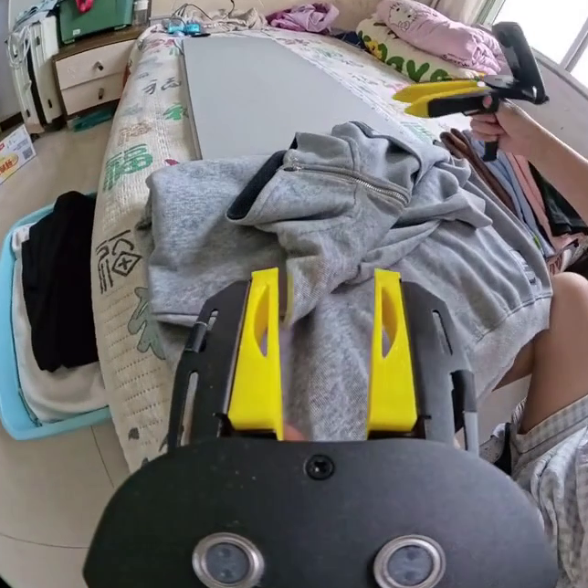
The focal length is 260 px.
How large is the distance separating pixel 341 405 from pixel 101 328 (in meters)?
0.280

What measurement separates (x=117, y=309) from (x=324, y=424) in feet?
0.835

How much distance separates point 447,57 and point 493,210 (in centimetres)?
133.5

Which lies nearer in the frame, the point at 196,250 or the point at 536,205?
the point at 196,250

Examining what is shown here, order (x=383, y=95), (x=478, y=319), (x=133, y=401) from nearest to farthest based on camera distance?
(x=133, y=401)
(x=478, y=319)
(x=383, y=95)

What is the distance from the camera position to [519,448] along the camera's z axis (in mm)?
389

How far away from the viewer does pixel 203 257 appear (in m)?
0.262

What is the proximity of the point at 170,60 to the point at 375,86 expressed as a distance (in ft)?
2.800

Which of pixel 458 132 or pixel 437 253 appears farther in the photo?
pixel 458 132

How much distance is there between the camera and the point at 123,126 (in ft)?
1.482

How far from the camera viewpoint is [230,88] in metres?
0.533

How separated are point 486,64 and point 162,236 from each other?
1.916 metres

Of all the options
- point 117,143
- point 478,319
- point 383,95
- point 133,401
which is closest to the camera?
point 133,401

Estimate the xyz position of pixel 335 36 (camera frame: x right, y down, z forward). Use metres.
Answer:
(0.265, -2.059, 1.363)

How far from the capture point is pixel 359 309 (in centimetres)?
27.5

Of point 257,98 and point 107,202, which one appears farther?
point 257,98

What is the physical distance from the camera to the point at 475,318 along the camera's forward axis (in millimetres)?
302

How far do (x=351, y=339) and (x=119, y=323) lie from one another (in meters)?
0.256

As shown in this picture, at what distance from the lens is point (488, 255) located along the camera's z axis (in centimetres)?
36.8

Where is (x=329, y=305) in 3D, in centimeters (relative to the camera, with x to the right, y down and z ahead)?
(3.8, 1.3, 27.6)

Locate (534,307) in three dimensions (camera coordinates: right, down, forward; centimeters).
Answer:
(43.1, 3.8, 33.2)

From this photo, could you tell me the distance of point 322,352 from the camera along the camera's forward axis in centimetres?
25.1

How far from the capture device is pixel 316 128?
0.461 metres
